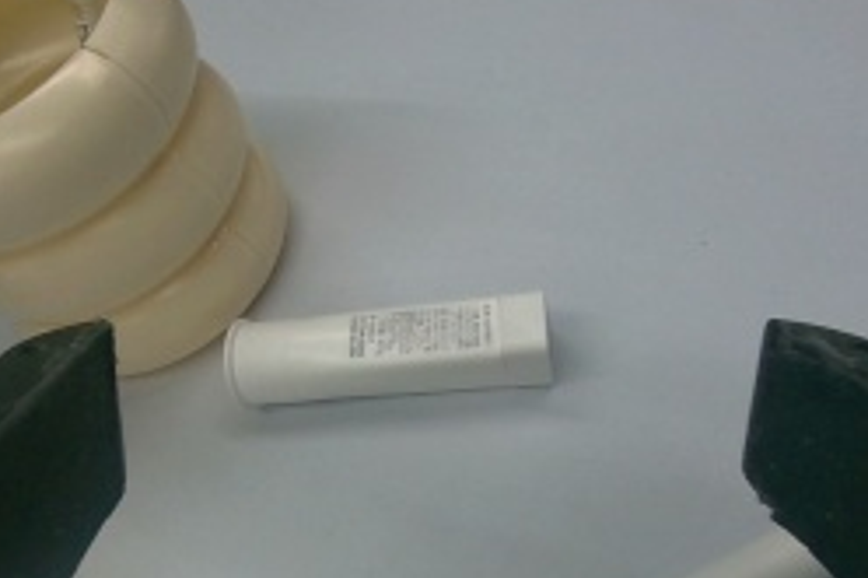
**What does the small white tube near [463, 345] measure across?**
around 0.023 metres

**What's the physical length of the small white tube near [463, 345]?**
around 0.088 metres

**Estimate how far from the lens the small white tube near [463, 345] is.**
around 0.195 metres

